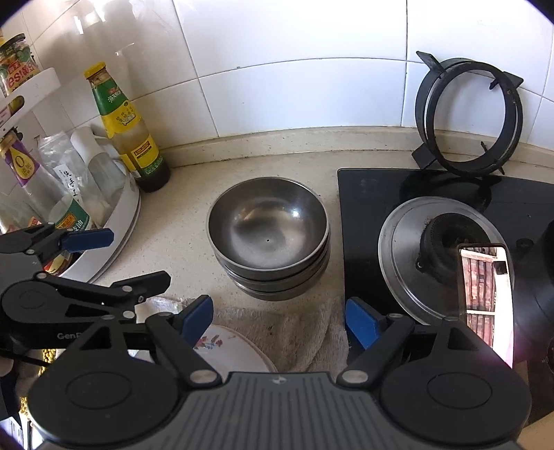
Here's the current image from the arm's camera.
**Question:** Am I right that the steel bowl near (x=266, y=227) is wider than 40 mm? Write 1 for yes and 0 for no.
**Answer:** 1

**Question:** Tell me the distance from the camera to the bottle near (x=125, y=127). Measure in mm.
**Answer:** It's 334 mm away.

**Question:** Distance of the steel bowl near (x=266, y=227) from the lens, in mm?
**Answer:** Looks like 265 mm.

